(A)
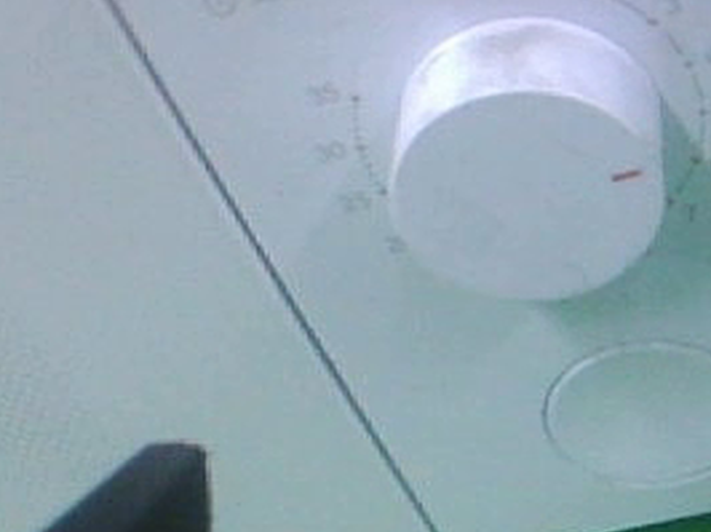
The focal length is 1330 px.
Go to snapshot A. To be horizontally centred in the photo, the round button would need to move left.
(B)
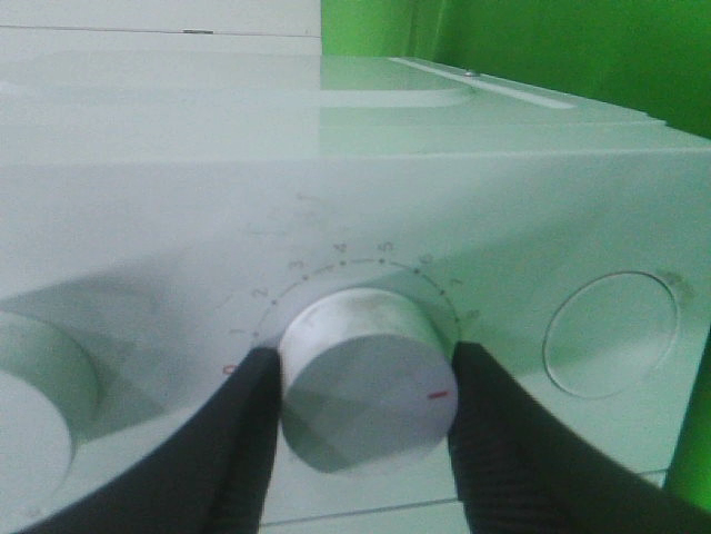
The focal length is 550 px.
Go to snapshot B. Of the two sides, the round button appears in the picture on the right.
